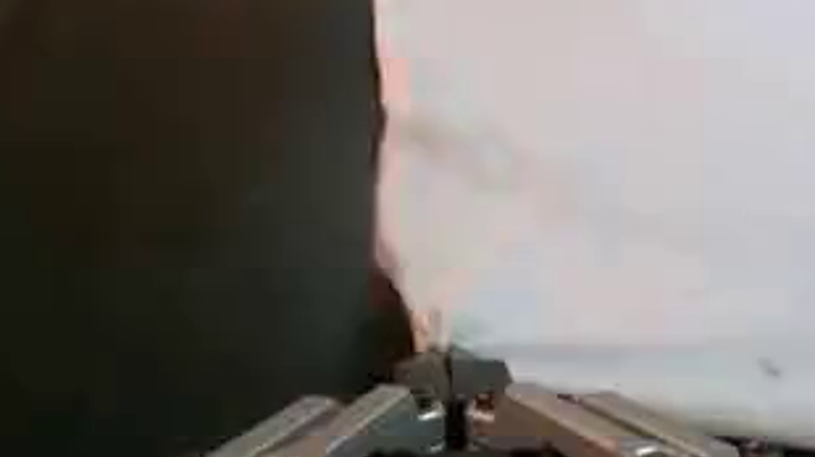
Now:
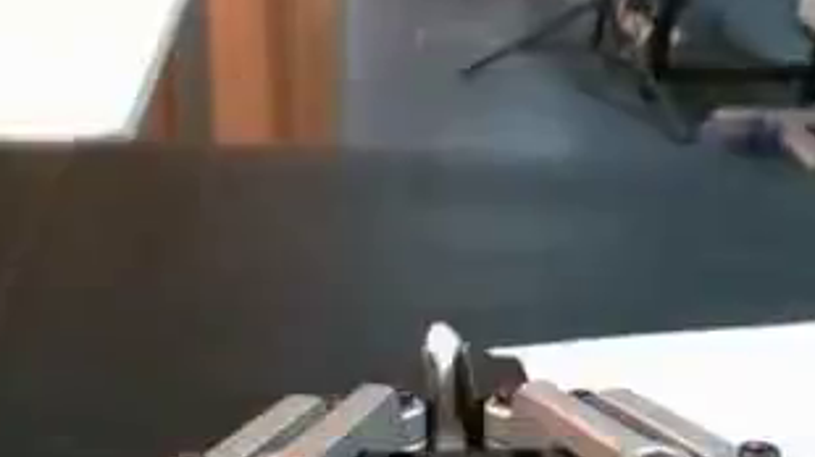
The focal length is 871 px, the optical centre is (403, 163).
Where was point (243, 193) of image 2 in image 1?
out of view
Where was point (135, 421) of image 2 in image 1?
out of view
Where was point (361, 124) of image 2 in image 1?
hidden
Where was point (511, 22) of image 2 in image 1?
out of view
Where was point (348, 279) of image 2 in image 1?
out of view
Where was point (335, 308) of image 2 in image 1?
out of view
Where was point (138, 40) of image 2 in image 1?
out of view
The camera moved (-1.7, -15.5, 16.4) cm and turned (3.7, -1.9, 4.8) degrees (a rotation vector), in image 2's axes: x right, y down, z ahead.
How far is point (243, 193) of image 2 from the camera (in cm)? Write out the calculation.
Same point in image 1: out of view, so can't triangulate
Depth ≈ 44.0 cm
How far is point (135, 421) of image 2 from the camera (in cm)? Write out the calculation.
Same point in image 1: out of view, so can't triangulate
Depth ≈ 31.1 cm
